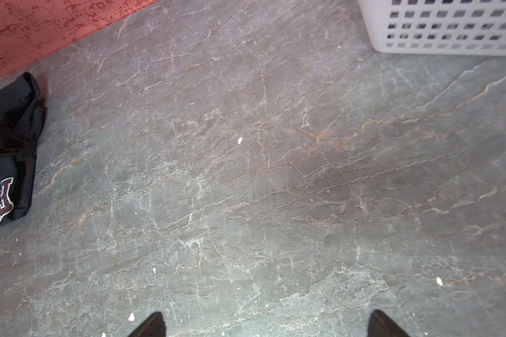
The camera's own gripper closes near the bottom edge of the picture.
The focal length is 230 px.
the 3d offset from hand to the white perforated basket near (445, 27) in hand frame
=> right: 143 millimetres, up: 118 millimetres, forward: 147 millimetres
